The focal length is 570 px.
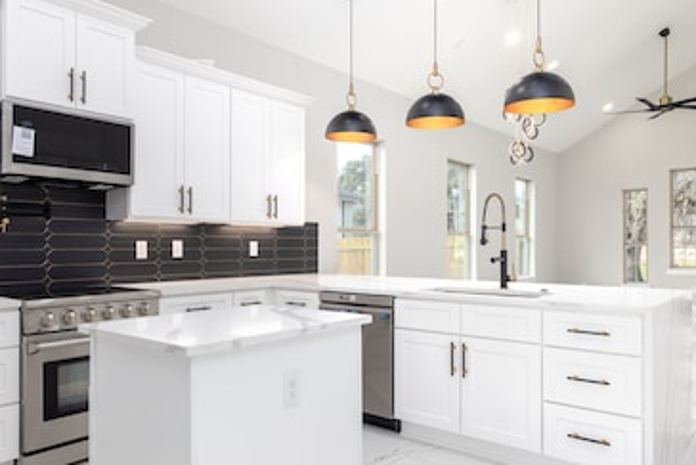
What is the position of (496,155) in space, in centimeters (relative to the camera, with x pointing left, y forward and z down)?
(-215, 847, -111)

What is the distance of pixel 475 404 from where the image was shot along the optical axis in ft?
10.0

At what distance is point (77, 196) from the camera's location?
3539 mm

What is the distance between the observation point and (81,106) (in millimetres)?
3141

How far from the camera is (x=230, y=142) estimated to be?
4.13 m

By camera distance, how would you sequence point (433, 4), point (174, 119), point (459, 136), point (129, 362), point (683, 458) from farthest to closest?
point (459, 136)
point (433, 4)
point (174, 119)
point (683, 458)
point (129, 362)

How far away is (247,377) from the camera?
1736 millimetres

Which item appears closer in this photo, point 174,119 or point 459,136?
point 174,119

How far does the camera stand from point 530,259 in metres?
9.87

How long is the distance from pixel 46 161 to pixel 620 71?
769 cm

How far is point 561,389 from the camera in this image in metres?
2.77

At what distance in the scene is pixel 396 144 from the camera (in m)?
6.37

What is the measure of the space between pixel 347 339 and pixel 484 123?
642cm

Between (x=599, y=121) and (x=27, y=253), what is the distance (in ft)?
30.0

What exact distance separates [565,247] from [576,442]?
27.3 ft

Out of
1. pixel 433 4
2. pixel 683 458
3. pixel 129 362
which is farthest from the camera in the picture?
pixel 433 4

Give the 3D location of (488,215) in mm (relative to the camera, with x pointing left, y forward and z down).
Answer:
(-2036, 8429, -241)

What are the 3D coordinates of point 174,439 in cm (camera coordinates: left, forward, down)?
(50, 161, 59)

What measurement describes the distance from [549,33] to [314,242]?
3.51 m

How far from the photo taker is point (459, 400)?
3.12m

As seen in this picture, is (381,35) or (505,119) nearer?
(381,35)

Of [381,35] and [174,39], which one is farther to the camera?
[381,35]

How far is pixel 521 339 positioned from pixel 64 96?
274 cm
